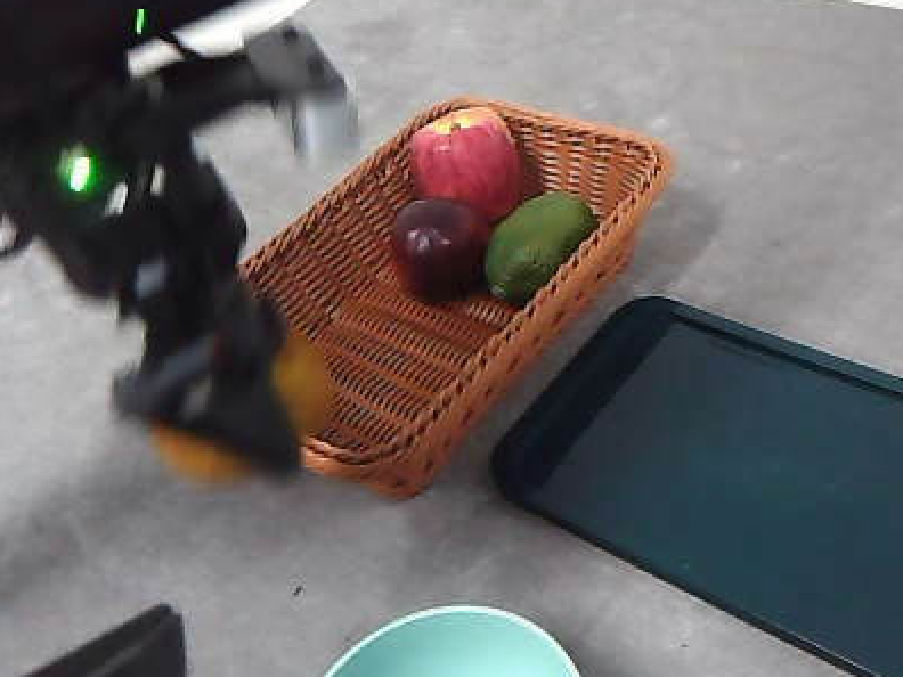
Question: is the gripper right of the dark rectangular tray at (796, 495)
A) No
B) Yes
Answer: A

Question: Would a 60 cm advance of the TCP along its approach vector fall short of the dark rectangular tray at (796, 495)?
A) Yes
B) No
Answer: B

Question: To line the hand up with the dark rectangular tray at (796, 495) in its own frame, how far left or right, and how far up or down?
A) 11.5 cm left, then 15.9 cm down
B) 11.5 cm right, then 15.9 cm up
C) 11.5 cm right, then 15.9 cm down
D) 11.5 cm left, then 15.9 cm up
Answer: C

